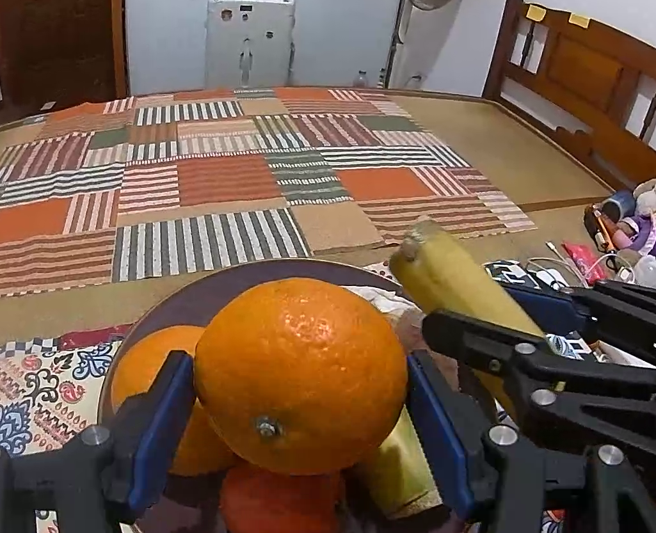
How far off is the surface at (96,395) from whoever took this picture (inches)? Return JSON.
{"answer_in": 7.2}
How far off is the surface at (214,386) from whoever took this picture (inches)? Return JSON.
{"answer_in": 3.9}
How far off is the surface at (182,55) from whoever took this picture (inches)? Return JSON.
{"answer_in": 64.4}
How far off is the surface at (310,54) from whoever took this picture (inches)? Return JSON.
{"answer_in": 73.4}
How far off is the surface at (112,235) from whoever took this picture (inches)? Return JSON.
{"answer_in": 21.7}
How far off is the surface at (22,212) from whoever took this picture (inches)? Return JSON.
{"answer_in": 21.9}
